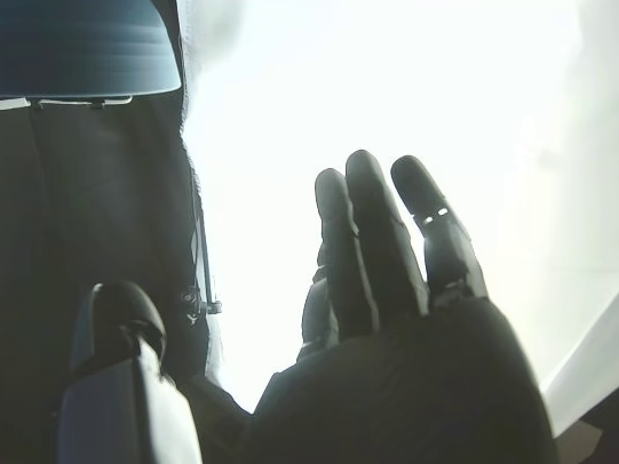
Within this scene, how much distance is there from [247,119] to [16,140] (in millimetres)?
371

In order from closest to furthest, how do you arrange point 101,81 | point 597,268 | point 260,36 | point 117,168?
point 101,81
point 597,268
point 260,36
point 117,168

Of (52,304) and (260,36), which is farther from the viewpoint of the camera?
(52,304)

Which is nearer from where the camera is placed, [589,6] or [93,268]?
[589,6]

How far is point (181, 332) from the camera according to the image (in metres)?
0.611

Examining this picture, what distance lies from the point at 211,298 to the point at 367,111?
0.418 m

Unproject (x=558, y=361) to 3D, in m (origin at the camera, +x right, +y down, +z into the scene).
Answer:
(0.214, 0.112, 0.295)

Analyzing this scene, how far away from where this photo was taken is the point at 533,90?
0.801 ft

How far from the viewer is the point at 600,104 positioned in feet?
0.726

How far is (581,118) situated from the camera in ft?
0.757

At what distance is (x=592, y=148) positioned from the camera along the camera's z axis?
23.2 cm

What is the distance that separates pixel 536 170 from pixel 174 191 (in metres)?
0.459

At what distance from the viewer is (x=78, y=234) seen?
1.887 feet

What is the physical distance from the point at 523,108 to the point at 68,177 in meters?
0.595

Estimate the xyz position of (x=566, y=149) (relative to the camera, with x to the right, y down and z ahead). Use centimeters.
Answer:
(18.1, -5.8, 24.2)

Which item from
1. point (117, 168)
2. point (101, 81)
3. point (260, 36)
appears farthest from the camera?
point (117, 168)

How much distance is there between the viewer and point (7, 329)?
582 mm

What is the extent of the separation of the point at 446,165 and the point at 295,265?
0.240 m

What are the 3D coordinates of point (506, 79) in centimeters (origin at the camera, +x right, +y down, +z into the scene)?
(14.3, -11.1, 25.3)

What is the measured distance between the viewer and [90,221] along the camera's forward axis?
56.8 centimetres

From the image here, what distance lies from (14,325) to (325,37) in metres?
0.654

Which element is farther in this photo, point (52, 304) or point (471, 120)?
point (52, 304)

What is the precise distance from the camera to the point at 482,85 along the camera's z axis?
10.41 inches
